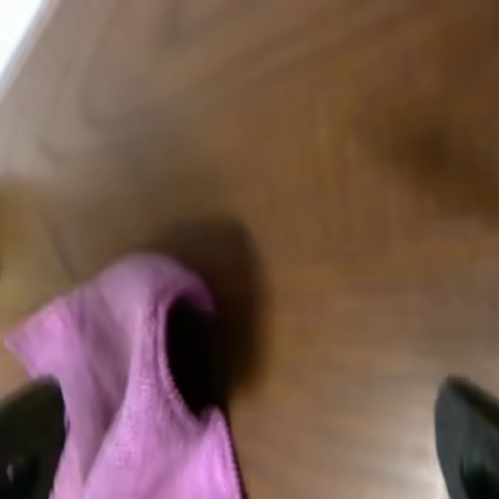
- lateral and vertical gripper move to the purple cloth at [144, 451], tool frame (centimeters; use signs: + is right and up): -4.1, -8.0
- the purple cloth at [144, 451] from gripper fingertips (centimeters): 10.8
